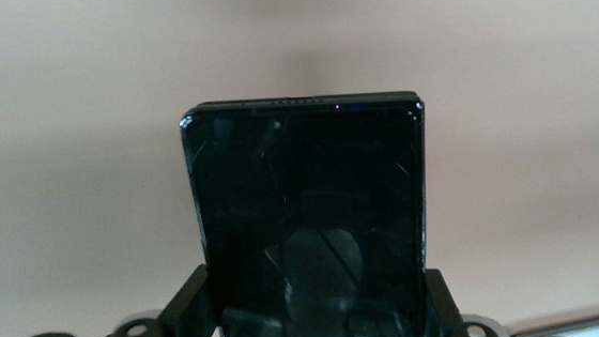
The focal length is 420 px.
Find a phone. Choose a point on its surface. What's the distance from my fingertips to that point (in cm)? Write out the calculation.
Where the fingertips would meet: at (319, 282), depth ~ 16.4 cm
Phone: at (307, 184), depth ~ 12.6 cm
Forward = object depth - fingertip depth = 12.6 - 16.4 = -3.8 cm
Right of the fingertips ~ -0.1 cm
Down from the fingertips ~ -4.4 cm
Distance = sqrt(forward**2 + right**2 + down**2) = sqrt((-3.8)**2 + (-0.1)**2 + (-4.4)**2) = 5.8 cm
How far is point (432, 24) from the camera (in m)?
0.26
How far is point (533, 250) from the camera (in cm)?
36.3
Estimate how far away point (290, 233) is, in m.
0.13
